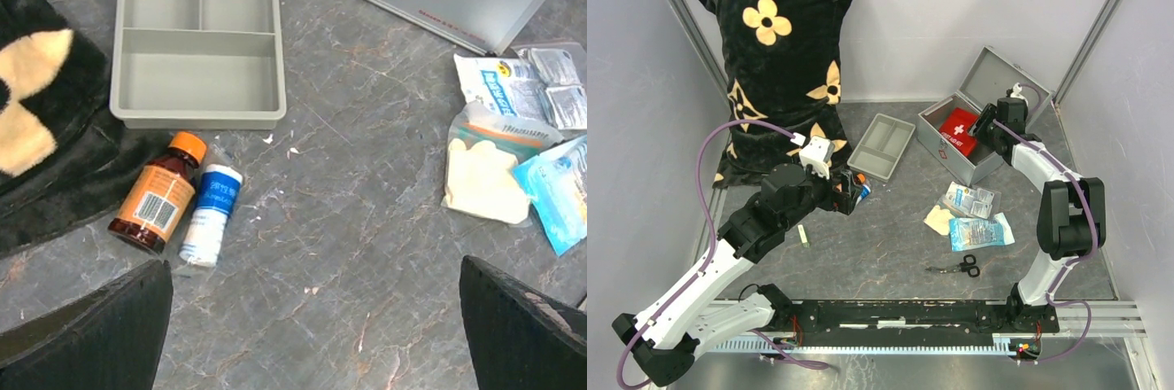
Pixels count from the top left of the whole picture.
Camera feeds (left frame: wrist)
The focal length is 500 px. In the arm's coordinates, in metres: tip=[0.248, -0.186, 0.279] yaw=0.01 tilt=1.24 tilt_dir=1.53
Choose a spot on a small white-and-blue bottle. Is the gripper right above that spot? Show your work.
Small white-and-blue bottle: at (211, 213)
Where the gripper would land: (269, 346)
Error right in the image ≈ -0.050 m
Error up in the image ≈ 0.099 m
Image right, in the arm's axes = (cos(yaw), sin(yaw)) = (cos(0.01), sin(0.01)) = (1.000, 0.010)
Image up, in the arm's axes = (-sin(yaw), cos(yaw)) = (-0.010, 1.000)
Move = error right × image right + error up × image up = -0.050 × (1.000, 0.010) + 0.099 × (-0.010, 1.000) = (-0.051, 0.099) m
Goal = tip + move = (0.248, -0.186) + (-0.051, 0.099) = (0.197, -0.087) m
Length of the move = √((-0.051)² + 0.099²) = 0.111 m
Lined up (within 0.02 m)? 0.111 ≥ 0.02, so no
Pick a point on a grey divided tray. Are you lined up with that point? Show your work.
Grey divided tray: at (196, 28)
Where the gripper would land: (269, 346)
Error right in the image ≈ -0.077 m
Error up in the image ≈ 0.296 m
Image right, in the arm's axes = (cos(yaw), sin(yaw)) = (cos(0.01), sin(0.01)) = (1.000, 0.010)
Image up, in the arm's axes = (-sin(yaw), cos(yaw)) = (-0.010, 1.000)
Move = error right × image right + error up × image up = -0.077 × (1.000, 0.010) + 0.296 × (-0.010, 1.000) = (-0.080, 0.295) m
Goal = tip + move = (0.248, -0.186) + (-0.080, 0.295) = (0.168, 0.109) m
Length of the move = √((-0.080)² + 0.295²) = 0.306 m
Lined up (within 0.02 m)? 0.306 ≥ 0.02, so no
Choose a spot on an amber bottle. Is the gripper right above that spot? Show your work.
Amber bottle: at (161, 190)
Where the gripper would land: (269, 346)
Error right in the image ≈ -0.087 m
Error up in the image ≈ 0.111 m
Image right, in the arm's axes = (cos(yaw), sin(yaw)) = (cos(0.01), sin(0.01)) = (1.000, 0.010)
Image up, in the arm's axes = (-sin(yaw), cos(yaw)) = (-0.010, 1.000)
Move = error right × image right + error up × image up = -0.087 × (1.000, 0.010) + 0.111 × (-0.010, 1.000) = (-0.088, 0.110) m
Goal = tip + move = (0.248, -0.186) + (-0.088, 0.110) = (0.160, -0.076) m
Length of the move = √((-0.088)² + 0.110²) = 0.141 m
Lined up (within 0.02 m)? 0.141 ≥ 0.02, so no
